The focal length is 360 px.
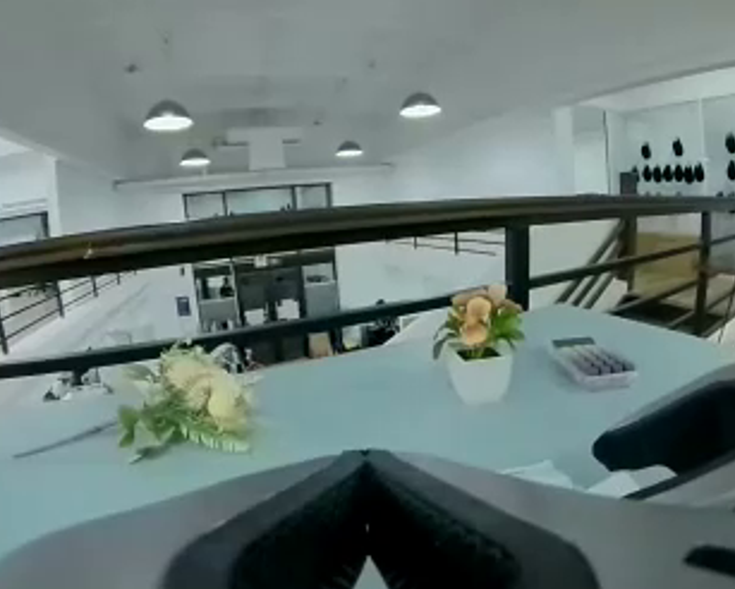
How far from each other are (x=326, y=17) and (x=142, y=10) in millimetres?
1937

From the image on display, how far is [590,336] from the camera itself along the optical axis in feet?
1.831

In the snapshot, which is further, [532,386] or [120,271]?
[120,271]

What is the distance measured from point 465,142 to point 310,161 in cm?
281.0

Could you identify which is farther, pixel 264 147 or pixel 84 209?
pixel 264 147

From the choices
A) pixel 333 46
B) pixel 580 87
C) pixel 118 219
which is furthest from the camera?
pixel 118 219

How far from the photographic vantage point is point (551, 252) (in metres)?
3.484

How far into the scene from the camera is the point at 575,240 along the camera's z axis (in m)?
3.405

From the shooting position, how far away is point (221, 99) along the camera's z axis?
466.3 cm

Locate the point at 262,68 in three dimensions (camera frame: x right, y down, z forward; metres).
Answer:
(-1.384, -2.974, 4.122)

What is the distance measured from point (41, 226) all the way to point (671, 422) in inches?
226.27

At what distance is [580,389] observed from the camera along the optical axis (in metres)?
0.440

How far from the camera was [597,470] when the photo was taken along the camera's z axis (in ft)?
0.962

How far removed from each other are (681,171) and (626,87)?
1.823m

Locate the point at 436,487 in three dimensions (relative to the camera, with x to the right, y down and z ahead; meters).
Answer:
(0.018, 0.049, 0.086)

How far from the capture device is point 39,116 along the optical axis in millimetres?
2652

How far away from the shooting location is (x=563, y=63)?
3.171 metres

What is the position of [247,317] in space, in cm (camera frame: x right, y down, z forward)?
(-241.3, 47.9, 708.2)

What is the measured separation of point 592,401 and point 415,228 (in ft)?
1.599

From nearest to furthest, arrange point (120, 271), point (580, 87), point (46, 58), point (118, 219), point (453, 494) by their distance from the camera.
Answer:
point (453, 494), point (120, 271), point (46, 58), point (580, 87), point (118, 219)

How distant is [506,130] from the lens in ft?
14.833

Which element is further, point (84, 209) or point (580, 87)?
point (84, 209)

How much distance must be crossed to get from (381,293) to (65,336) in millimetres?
5061
